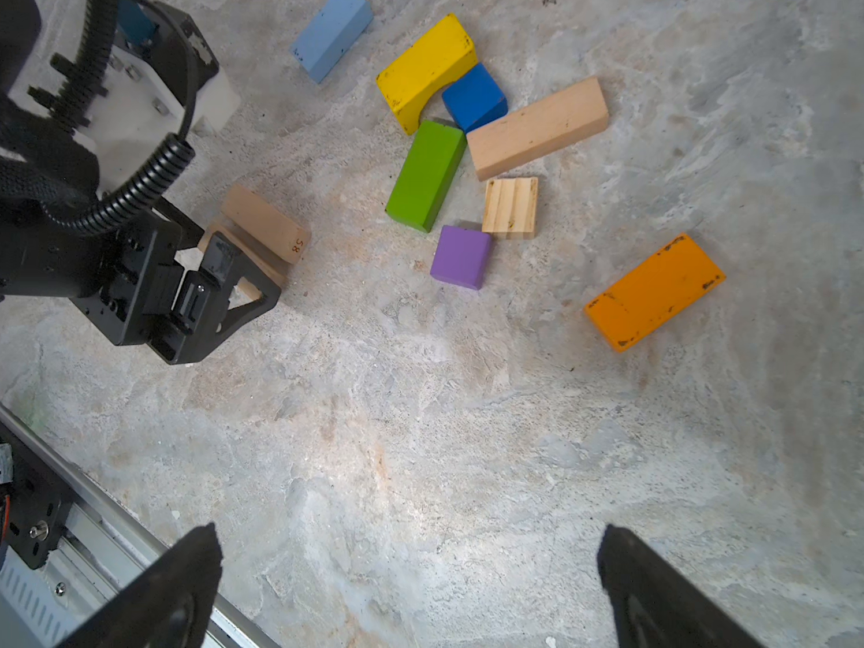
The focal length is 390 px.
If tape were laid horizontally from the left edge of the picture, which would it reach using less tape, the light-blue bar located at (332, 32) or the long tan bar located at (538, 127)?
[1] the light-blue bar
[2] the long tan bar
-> [1]
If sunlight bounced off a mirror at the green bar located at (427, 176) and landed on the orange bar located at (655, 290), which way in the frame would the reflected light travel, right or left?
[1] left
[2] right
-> [2]
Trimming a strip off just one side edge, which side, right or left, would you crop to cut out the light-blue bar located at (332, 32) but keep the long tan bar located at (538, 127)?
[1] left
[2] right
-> [1]
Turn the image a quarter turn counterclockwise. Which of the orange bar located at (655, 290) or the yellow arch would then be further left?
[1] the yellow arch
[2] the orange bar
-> [1]
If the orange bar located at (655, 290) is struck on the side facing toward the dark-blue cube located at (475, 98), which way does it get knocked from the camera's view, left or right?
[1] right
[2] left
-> [1]
